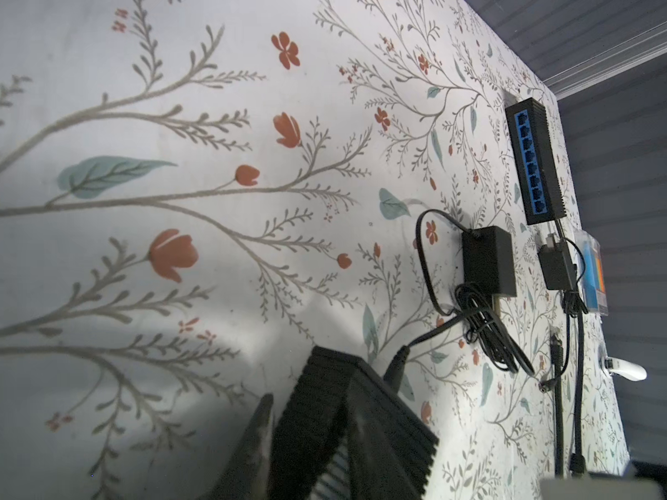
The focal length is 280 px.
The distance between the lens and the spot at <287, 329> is 12 cm.
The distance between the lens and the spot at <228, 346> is 10 cm.
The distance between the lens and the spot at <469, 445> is 21 cm.
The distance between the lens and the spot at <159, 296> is 9 cm.
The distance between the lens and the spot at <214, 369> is 10 cm.
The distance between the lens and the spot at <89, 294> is 7 cm.
